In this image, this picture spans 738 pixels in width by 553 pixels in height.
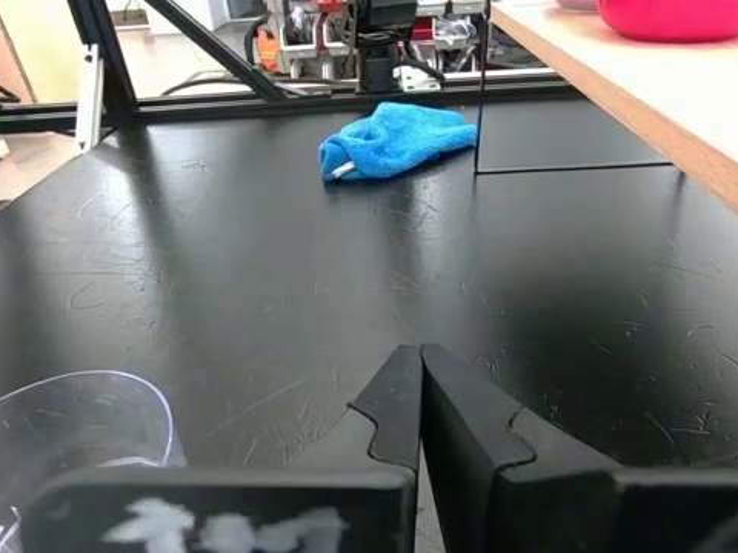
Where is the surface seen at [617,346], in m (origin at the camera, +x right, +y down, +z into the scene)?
(0.139, 0.039, 0.277)

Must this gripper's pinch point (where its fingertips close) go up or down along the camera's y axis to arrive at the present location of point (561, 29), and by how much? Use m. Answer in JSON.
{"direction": "up", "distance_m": 0.154}

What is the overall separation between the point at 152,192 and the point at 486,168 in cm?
32.9

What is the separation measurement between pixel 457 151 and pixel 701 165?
408mm

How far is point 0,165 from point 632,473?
3752mm

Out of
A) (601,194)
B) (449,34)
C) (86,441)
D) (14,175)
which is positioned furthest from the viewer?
(14,175)

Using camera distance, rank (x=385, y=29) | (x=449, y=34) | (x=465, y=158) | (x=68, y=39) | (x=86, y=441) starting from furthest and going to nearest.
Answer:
1. (x=68, y=39)
2. (x=449, y=34)
3. (x=385, y=29)
4. (x=465, y=158)
5. (x=86, y=441)

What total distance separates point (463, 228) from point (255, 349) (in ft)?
0.630

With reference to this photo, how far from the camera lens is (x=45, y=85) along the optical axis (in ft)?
10.381

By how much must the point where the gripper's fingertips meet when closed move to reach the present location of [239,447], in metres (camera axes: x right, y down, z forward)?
(-0.072, 0.063, 0.128)

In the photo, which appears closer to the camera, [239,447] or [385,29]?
[239,447]

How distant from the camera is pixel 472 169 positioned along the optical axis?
1.594 feet

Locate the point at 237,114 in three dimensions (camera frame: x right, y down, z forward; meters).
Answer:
(-0.181, -0.223, 0.683)

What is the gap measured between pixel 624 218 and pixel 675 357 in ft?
0.519

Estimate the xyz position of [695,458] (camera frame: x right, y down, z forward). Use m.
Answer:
(0.144, 0.080, 0.217)

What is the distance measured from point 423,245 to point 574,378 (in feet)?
0.515

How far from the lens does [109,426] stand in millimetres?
169

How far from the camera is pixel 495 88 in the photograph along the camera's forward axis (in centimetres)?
66.3

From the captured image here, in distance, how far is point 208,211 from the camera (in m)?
0.450

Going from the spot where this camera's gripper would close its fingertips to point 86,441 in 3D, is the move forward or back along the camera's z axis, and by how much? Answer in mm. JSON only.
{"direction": "forward", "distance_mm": 60}

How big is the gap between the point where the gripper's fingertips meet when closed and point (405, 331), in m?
0.190

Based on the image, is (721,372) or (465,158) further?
(465,158)

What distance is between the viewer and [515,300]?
12.43 inches

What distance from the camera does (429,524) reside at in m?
0.200

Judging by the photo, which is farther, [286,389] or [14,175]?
[14,175]

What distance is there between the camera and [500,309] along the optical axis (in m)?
0.309

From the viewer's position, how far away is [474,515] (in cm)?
6.5
